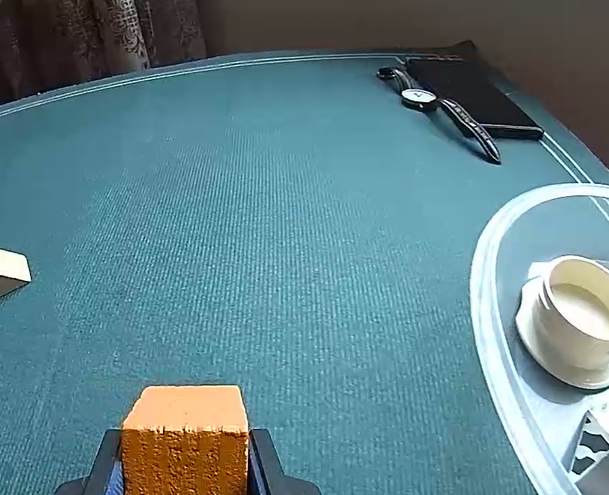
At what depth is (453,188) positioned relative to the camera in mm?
284

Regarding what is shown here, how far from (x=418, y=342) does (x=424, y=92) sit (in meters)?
0.275

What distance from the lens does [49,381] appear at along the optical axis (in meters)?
0.176

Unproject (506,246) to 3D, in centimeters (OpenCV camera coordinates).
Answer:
(9.2, -0.3, 19.7)

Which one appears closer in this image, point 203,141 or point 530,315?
point 530,315

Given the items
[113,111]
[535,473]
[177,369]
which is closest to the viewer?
[535,473]

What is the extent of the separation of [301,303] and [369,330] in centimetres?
3.4

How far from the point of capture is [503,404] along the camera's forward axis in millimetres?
132

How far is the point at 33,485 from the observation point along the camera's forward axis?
137 mm

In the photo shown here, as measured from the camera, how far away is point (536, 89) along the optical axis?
49.1 centimetres

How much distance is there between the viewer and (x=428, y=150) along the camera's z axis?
323 mm

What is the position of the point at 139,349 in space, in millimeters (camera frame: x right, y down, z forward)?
(-73, 45, 192)

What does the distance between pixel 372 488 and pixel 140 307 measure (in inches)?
5.36

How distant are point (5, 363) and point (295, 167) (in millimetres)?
213

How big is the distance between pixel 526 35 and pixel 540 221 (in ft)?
1.215

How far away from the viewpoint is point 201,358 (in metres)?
0.188

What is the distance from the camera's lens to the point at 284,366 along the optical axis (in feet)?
0.606

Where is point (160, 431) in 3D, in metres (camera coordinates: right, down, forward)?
(-0.030, 0.040, 0.091)

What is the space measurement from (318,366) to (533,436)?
9.2 centimetres

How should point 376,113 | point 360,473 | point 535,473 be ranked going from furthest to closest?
point 376,113
point 360,473
point 535,473

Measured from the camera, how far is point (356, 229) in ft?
0.831

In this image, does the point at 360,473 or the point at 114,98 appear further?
the point at 114,98

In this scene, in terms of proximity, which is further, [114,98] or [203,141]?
[114,98]
